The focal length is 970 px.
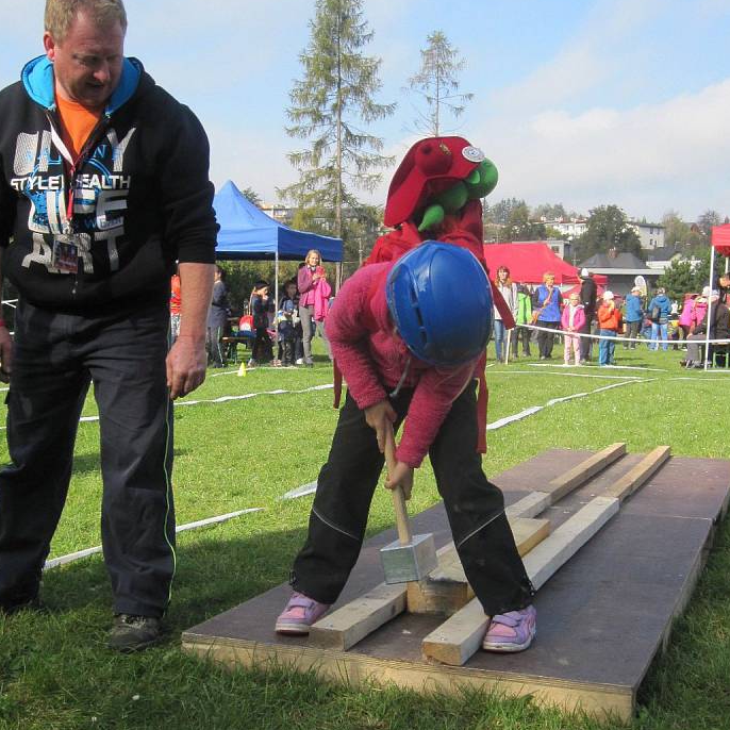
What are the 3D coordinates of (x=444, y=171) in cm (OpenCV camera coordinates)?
(26, -64, 323)

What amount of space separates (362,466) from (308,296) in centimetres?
1471

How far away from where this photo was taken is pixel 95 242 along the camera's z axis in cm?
327

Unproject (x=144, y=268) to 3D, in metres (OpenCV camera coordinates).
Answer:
(-0.76, -0.33, 3.32)

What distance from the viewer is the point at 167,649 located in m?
3.21

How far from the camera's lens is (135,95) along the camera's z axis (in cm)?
329

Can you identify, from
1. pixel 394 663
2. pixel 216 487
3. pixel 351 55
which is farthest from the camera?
pixel 351 55

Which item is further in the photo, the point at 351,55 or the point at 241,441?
the point at 351,55

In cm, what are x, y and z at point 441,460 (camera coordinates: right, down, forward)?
(24, 31, 312)

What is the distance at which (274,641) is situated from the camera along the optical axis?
10.1 feet

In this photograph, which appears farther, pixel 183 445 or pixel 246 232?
pixel 246 232

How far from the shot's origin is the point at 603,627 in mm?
3140

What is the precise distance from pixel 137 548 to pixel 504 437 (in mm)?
5475

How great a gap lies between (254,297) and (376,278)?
16479 mm

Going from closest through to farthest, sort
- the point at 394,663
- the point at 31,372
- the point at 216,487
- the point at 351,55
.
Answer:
the point at 394,663 < the point at 31,372 < the point at 216,487 < the point at 351,55

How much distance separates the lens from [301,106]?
4524 cm

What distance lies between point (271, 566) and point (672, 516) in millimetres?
1961

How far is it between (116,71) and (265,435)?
5496 mm

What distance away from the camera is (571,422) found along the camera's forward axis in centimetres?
937

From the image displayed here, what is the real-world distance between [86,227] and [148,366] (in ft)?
1.69

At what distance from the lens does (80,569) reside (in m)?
4.15

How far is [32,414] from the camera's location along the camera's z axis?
342 centimetres

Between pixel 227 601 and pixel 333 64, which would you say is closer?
pixel 227 601
